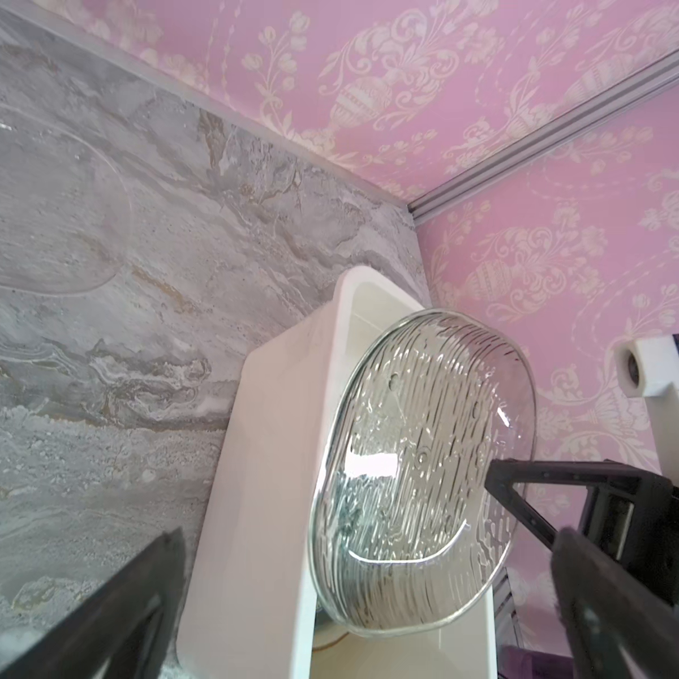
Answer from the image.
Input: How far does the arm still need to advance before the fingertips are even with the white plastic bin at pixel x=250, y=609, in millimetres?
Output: ~82 millimetres
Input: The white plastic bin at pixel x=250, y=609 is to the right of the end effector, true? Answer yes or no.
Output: No
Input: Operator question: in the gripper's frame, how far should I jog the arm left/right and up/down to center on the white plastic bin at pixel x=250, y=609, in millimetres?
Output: Left: 77 millimetres; down: 173 millimetres
